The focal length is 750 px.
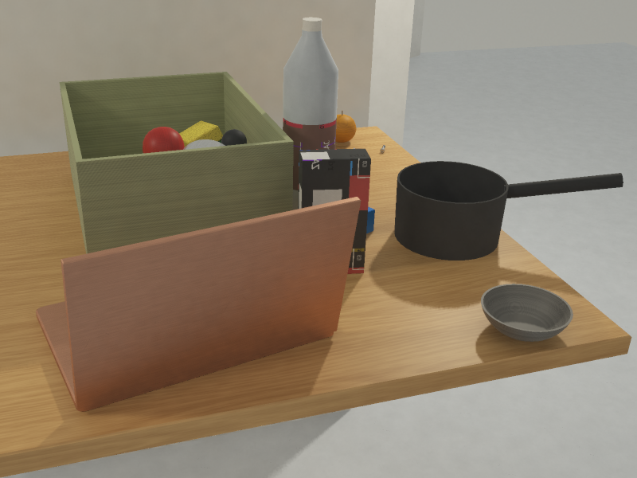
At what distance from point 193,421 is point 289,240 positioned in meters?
0.219

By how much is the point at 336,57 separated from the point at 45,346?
997 millimetres

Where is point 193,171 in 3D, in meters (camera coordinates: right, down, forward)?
(-0.175, -0.094, 1.049)

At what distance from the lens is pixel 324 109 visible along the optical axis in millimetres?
1191

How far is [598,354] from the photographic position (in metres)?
0.962

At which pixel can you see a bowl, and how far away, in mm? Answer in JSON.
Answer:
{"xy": [525, 311], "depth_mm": 998}

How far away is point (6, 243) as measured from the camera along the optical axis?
114.1 cm

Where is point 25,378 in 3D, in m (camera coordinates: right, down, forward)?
(-0.332, 0.158, 0.853)

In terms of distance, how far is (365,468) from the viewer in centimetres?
194.6

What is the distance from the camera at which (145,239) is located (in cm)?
106.9

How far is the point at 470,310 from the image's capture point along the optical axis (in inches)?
39.74

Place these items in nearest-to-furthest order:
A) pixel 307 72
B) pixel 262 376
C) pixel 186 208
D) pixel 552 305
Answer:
pixel 262 376 → pixel 552 305 → pixel 186 208 → pixel 307 72

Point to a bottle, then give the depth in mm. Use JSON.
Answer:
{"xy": [310, 95], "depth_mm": 1175}

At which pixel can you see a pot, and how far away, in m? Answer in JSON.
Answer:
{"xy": [470, 221], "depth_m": 1.103}

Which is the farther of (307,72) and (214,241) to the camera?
(307,72)

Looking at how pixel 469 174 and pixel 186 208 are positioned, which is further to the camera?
pixel 469 174

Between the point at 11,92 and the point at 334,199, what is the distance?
0.810 m

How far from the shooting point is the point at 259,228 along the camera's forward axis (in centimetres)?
77.5

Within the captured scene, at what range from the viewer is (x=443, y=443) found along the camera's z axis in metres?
2.040

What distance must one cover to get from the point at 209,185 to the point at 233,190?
0.038m

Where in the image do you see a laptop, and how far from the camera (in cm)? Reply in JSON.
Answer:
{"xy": [198, 301], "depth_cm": 79.3}
